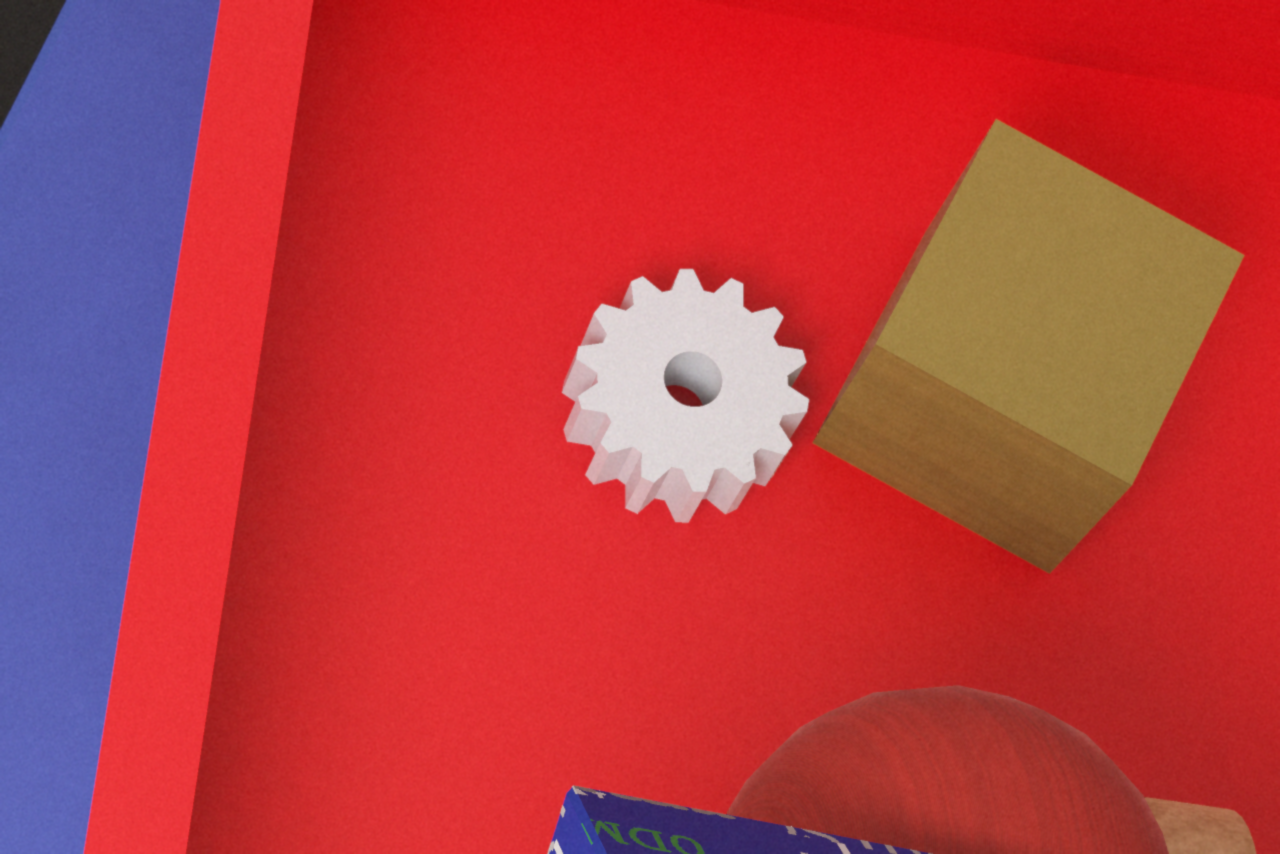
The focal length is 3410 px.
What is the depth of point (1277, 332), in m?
0.579
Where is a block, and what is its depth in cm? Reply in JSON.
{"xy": [1029, 349], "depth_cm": 52.1}
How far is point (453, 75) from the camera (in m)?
0.569
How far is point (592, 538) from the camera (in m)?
0.545
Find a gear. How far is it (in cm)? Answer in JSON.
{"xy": [698, 361], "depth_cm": 54.6}
